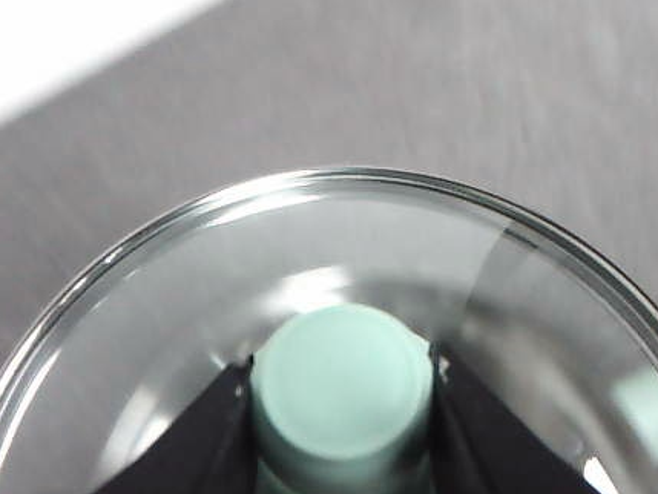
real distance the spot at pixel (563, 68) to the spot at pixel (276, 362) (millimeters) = 465
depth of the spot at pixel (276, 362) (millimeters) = 111
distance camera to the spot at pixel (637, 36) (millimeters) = 530
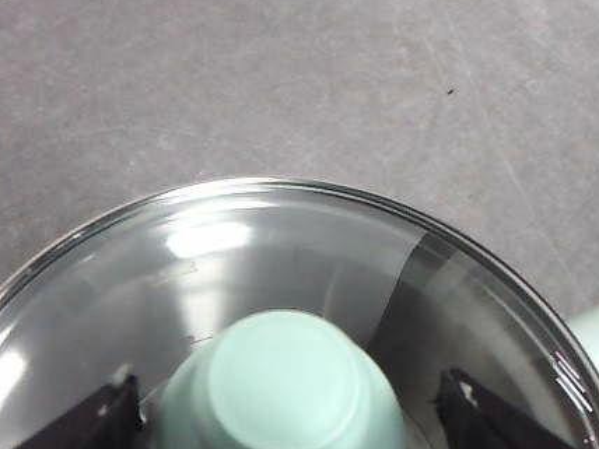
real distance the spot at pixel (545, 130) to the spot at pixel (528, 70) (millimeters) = 58
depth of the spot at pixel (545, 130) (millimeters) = 410
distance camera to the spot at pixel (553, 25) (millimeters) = 476
